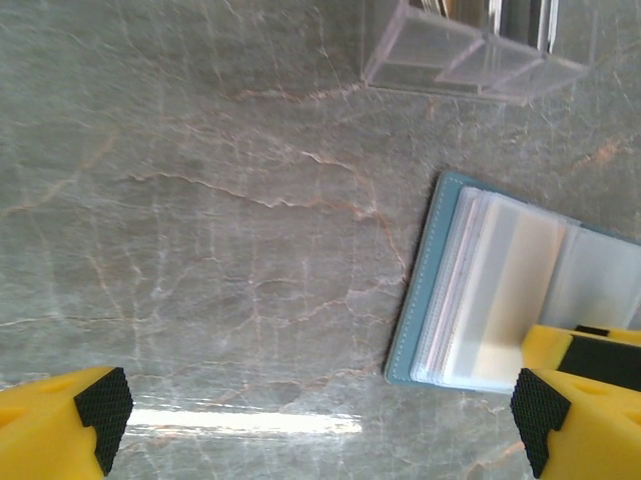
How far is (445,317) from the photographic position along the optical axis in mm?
185

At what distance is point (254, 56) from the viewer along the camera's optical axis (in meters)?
0.150

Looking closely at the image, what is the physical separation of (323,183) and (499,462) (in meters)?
0.196

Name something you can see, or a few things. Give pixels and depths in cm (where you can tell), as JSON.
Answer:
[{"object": "clear plastic rack", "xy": [470, 54]}, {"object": "card holder", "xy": [482, 300], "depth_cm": 19.2}]

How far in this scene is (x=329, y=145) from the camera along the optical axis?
0.165 m

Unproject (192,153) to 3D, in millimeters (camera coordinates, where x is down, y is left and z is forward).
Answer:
(-33, 46, 146)

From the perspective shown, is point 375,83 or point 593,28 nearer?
point 375,83

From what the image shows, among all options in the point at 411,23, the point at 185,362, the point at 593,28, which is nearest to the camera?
the point at 411,23

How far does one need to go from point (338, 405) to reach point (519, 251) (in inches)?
4.60

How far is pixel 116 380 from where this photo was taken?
8.9 cm

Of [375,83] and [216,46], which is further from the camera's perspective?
[375,83]

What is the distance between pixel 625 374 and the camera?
0.475 ft

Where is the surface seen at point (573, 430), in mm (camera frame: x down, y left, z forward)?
(36, -48, 73)

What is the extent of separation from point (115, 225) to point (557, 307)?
219 mm

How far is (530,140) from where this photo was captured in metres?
0.205

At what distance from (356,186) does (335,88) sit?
1.64 inches

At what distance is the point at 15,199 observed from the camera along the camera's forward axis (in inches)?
5.06

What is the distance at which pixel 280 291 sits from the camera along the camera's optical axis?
0.166 meters
